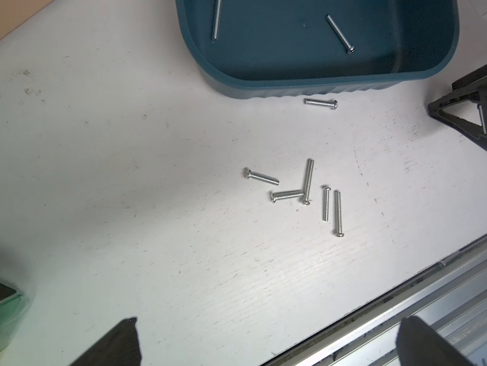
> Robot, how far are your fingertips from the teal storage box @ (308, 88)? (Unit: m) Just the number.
0.169
